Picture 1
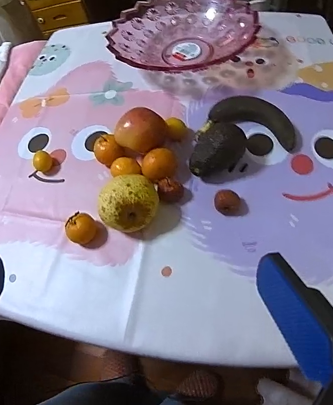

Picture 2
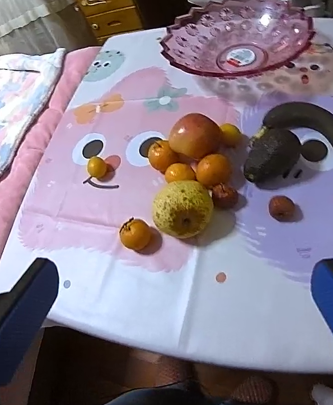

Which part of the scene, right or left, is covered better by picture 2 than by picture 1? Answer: left
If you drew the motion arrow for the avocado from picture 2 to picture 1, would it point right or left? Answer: left
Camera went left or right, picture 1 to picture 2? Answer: left
